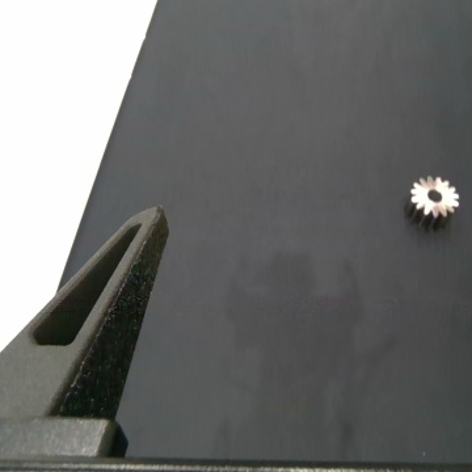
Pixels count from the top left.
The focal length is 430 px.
the gear seen at column 434, row 202, width
Answer in cm. Roughly is fine. 5 centimetres.
